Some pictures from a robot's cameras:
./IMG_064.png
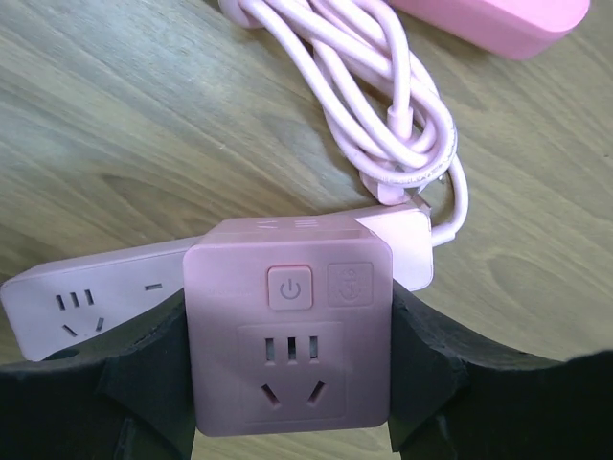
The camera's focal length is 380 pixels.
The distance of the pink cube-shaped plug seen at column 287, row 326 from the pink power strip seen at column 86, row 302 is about 5 in.
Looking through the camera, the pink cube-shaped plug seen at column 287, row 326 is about 4 in away.
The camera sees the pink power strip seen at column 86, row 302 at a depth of 7 in.
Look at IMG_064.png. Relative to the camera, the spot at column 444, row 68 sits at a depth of 8 in.
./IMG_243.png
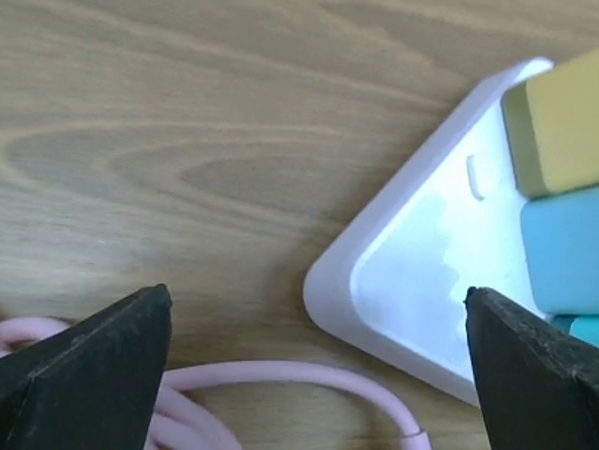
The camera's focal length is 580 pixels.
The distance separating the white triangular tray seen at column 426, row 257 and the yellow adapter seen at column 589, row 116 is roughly 3 in.
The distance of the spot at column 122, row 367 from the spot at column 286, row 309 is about 4 in.
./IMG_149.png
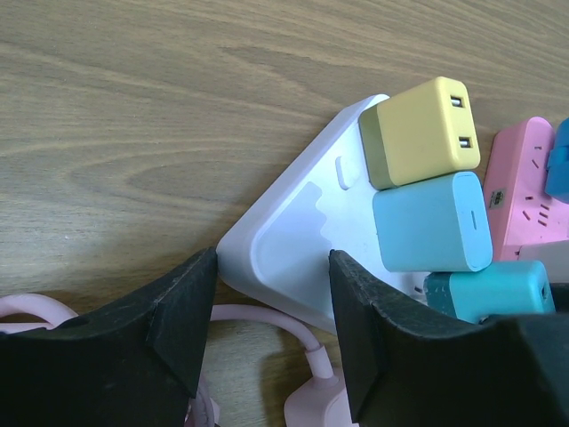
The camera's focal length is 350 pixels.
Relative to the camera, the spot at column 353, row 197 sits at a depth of 6 in.
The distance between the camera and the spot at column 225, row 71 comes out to 7 in.
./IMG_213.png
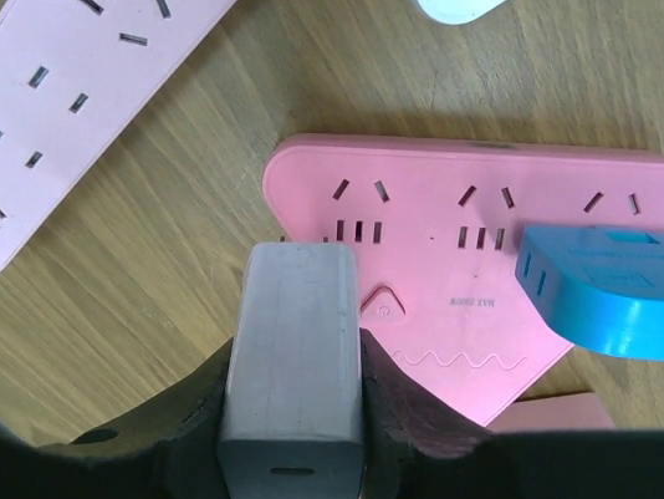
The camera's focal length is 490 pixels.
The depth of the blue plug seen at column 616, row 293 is 5 in.
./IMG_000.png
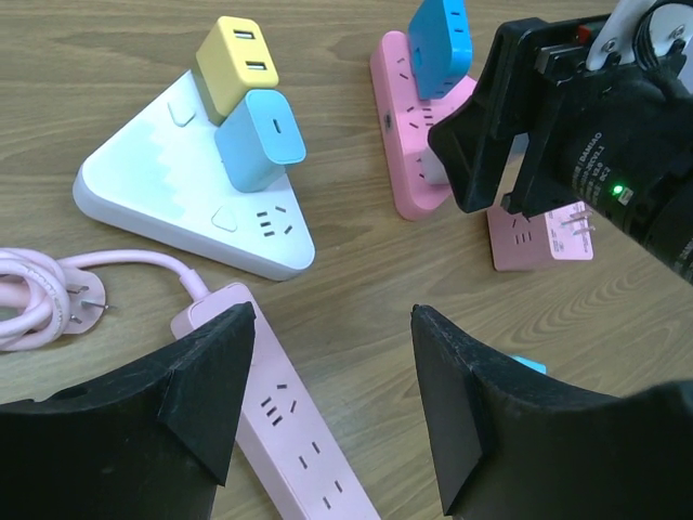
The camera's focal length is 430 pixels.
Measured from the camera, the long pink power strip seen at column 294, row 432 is 9 in away.
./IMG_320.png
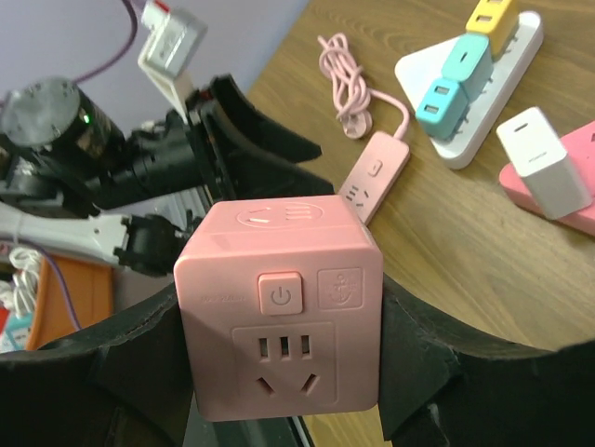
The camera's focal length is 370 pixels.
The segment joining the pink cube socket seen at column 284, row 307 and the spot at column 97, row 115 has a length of 9 in.
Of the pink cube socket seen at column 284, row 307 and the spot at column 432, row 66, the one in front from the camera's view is the pink cube socket seen at column 284, row 307.
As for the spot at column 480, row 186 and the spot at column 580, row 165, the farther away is the spot at column 480, row 186.
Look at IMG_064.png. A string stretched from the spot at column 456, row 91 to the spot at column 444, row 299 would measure 5 in.
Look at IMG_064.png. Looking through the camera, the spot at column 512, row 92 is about 8 in away.
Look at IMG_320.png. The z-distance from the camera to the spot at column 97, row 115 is 10 in.
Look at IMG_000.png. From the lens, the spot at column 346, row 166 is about 13 in away.
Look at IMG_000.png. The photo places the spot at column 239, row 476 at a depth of 10 in.
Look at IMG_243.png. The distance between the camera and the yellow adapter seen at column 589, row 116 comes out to 7 in.
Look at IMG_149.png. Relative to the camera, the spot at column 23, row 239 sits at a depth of 6 in.
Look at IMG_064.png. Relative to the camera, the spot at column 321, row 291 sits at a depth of 4 in.
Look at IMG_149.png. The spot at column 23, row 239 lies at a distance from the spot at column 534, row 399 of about 7 in.
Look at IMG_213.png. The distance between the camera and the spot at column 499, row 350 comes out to 7 in.
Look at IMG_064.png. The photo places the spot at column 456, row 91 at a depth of 8 in.
